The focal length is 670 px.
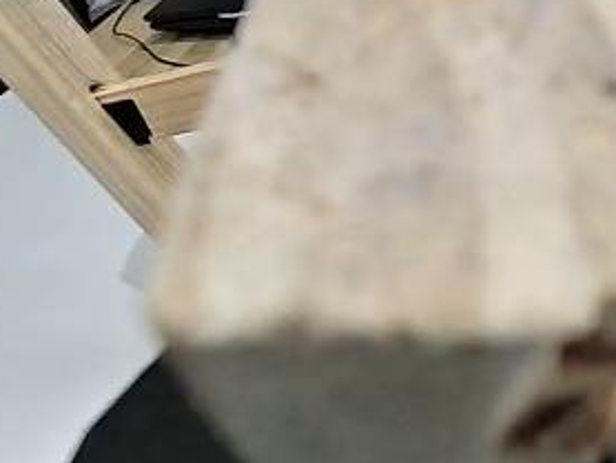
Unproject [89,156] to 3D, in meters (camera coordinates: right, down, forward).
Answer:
(-0.076, -0.027, 0.256)

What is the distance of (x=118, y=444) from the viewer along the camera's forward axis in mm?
68

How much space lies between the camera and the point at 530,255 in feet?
0.148

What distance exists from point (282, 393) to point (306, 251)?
0.038ft

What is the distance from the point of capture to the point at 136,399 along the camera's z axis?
7.1cm

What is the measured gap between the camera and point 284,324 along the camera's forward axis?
47mm

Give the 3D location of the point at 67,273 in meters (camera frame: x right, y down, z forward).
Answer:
(-0.137, 0.023, 0.426)

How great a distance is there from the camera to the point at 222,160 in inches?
2.10

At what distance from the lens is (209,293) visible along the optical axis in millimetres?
49

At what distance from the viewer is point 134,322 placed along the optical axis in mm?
373

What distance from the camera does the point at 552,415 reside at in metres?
0.052

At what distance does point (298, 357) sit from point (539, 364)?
17 mm

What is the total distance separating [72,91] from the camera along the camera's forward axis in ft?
0.803

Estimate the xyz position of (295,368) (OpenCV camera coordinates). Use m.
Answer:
(-0.001, 0.010, 0.051)

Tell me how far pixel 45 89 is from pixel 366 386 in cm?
21.8
